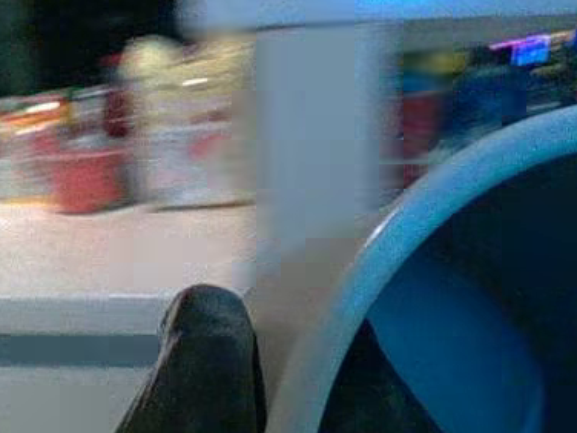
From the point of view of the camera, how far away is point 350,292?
0.062m

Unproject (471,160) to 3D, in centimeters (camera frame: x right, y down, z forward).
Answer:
(1.8, -0.6, 6.6)

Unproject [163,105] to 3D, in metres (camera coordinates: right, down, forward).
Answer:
(-0.161, -0.142, 0.799)

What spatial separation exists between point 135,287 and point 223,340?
0.459 m

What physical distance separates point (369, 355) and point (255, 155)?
1.274ft

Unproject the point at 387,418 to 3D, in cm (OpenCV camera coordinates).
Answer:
(1.0, 2.0, 6.2)

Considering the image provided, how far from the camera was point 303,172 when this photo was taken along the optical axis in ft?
1.481

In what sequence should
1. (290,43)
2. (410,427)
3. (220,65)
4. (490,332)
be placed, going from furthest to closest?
(220,65) → (290,43) → (490,332) → (410,427)

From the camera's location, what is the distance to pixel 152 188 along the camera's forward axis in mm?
821

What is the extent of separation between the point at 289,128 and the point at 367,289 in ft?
1.269

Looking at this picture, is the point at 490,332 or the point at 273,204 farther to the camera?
the point at 273,204

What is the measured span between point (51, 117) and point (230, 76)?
29.8cm

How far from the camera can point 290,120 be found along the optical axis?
1.451 feet

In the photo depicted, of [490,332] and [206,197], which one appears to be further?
[206,197]

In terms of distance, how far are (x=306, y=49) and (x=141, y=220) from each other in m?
0.422

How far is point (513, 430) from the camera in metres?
0.136

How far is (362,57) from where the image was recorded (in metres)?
0.431

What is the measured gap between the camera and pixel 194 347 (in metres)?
0.070

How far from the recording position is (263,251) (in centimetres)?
46.6

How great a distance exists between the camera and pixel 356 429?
0.198 feet

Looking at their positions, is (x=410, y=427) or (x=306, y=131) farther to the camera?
(x=306, y=131)

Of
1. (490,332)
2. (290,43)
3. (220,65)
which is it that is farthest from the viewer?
(220,65)
